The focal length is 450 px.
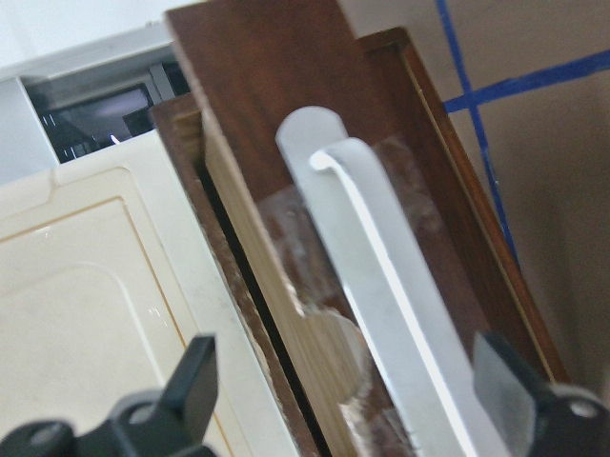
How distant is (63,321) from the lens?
0.926 feet

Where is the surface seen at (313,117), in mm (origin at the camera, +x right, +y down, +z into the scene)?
(0, -47, 190)

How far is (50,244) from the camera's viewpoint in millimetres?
284

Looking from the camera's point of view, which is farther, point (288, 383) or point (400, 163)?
point (288, 383)

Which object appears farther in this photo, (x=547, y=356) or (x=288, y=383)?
(x=547, y=356)

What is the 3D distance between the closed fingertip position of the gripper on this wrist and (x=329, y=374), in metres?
0.056

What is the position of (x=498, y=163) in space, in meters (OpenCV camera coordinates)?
(0.133, -0.046, 0.319)

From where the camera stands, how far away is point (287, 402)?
295 millimetres

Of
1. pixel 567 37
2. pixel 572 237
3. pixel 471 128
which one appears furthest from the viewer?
pixel 471 128

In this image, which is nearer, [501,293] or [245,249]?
[245,249]

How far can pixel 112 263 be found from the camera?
292 millimetres

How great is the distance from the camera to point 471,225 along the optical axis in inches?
13.40

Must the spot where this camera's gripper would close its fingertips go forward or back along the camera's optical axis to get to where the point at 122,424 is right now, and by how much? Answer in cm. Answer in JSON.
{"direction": "back", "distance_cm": 6.5}

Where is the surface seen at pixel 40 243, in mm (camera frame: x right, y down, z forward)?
(-173, 10, 283)

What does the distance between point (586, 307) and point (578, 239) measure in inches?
2.03

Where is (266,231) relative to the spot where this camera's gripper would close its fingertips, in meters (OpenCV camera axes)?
(-0.031, -0.037, 0.026)

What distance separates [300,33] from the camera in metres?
0.198

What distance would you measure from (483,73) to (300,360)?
221 mm

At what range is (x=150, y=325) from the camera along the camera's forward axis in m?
0.293

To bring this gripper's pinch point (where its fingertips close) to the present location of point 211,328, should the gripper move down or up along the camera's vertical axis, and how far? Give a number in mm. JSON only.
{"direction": "down", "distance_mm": 30}

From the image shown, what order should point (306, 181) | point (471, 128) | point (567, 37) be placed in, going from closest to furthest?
1. point (306, 181)
2. point (567, 37)
3. point (471, 128)

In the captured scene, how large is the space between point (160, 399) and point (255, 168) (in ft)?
0.340

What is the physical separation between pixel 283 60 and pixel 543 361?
29.5cm

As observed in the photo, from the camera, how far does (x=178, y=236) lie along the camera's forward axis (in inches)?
11.91

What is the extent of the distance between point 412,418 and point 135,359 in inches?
7.40

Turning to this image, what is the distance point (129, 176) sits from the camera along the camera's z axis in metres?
0.300

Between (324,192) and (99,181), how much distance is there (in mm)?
182
